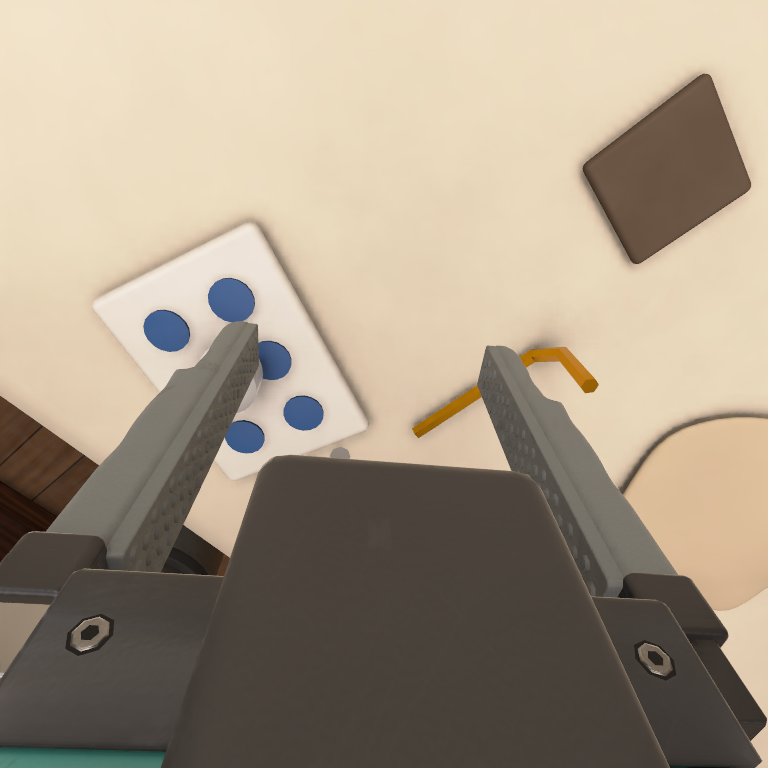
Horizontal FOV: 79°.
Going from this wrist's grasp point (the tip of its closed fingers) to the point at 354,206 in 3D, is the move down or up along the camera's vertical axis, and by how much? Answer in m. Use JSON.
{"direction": "up", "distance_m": 0.093}

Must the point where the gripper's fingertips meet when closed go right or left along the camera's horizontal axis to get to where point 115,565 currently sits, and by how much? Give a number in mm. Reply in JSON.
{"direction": "left", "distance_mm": 39}

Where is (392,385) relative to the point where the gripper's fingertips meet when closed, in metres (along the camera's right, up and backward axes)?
(0.010, -0.012, -0.160)

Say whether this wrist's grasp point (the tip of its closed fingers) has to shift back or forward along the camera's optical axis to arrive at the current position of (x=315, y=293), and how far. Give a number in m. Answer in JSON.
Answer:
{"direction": "forward", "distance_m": 0.126}

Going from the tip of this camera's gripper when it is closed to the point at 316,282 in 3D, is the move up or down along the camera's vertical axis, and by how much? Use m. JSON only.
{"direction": "up", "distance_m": 0.054}

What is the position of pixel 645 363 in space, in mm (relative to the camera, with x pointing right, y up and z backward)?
(183, 14, -323)

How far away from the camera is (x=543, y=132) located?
253 millimetres

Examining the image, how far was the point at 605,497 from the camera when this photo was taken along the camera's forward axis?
0.323 feet

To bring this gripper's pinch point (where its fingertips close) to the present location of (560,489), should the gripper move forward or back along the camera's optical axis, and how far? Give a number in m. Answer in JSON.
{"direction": "back", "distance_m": 0.067}

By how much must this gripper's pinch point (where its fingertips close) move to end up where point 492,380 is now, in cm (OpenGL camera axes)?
(4.1, -0.9, 1.2)

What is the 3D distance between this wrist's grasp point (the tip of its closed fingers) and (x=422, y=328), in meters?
0.145

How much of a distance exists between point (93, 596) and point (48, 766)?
1.8 cm

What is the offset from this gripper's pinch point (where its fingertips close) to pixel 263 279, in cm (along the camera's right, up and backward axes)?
(-6.8, 5.2, -10.9)

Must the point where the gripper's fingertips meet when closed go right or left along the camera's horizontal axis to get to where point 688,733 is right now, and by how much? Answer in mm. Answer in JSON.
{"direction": "right", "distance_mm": 38}

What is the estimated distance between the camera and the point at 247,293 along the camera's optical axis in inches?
10.99

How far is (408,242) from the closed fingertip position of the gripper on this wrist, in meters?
0.136

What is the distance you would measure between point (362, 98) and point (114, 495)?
0.778ft

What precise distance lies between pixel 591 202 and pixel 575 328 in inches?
3.13

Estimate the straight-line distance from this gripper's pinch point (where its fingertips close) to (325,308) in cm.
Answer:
14.1

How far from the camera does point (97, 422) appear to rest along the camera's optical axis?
0.339 metres
